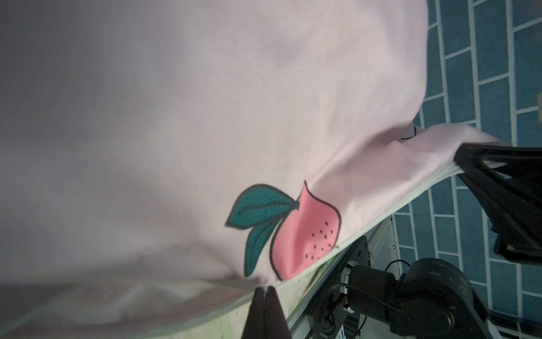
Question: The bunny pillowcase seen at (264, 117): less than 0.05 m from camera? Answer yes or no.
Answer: no

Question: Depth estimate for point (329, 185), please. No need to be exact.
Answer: 0.11 m

